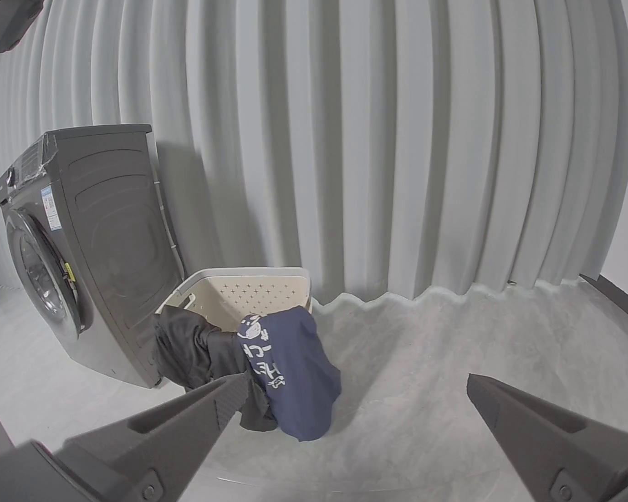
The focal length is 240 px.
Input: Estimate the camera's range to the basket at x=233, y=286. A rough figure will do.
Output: 0.73 m
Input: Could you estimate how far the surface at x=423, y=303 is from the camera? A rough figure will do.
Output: 0.99 m
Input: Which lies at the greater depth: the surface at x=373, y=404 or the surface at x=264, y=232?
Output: the surface at x=264, y=232
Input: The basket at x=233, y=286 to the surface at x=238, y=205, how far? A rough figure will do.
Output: 0.39 m
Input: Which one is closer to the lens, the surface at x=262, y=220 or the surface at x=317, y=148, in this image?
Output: the surface at x=317, y=148
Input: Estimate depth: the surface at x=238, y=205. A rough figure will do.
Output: 0.97 m
